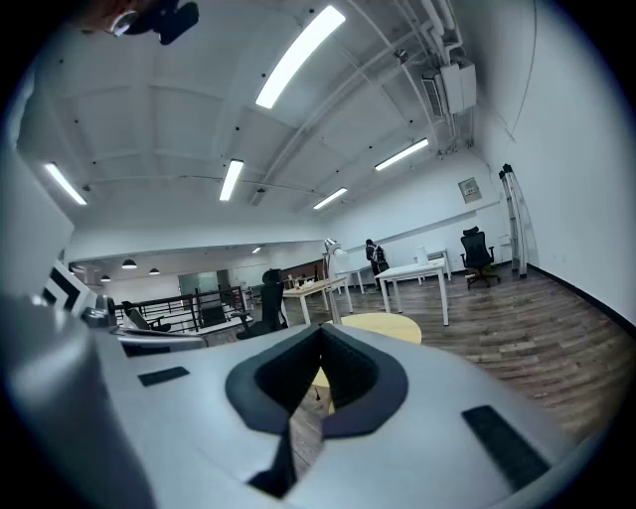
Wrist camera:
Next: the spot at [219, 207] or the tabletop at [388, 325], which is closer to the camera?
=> The tabletop at [388, 325]
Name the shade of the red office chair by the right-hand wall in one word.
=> Black
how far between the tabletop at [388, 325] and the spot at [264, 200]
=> About 4.79 m
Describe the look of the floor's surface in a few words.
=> Brown wood-plank pattern
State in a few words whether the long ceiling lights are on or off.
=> They are on
